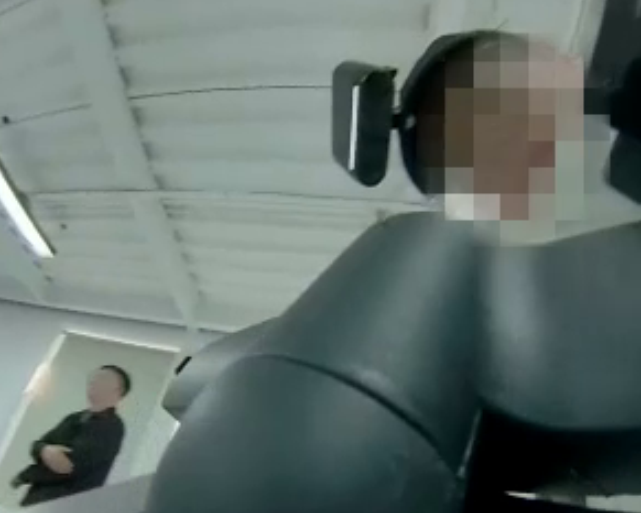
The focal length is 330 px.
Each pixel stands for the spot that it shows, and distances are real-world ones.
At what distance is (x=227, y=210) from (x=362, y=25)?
137.6 cm

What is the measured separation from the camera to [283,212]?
2175 mm

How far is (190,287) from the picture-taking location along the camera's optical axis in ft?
9.043

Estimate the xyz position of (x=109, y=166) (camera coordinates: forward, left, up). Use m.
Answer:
(1.990, 1.412, 0.643)

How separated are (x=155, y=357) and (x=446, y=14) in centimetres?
334.8

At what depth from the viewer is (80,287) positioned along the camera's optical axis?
301.5 centimetres

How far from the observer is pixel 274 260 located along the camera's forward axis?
8.173 feet

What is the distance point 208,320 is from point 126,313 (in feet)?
2.954

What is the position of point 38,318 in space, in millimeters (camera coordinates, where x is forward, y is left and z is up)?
(3002, 3203, -635)

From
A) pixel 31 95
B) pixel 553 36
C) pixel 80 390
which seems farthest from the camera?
pixel 80 390

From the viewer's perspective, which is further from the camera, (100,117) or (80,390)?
(80,390)

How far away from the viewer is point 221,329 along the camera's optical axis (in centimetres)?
289.1

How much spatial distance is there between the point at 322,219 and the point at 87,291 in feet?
8.937

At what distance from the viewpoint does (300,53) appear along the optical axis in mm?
1502

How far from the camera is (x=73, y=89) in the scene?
1.617 metres

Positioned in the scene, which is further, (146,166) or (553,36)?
(146,166)

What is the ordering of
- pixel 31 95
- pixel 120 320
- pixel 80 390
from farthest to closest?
1. pixel 120 320
2. pixel 80 390
3. pixel 31 95

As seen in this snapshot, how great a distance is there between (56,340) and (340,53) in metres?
3.677

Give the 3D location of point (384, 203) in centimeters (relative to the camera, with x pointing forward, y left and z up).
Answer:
(200.1, -38.4, 32.1)

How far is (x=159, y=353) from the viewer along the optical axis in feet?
9.565

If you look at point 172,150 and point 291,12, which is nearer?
point 291,12

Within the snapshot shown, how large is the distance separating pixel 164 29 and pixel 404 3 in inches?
45.16

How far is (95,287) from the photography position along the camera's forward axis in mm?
2970
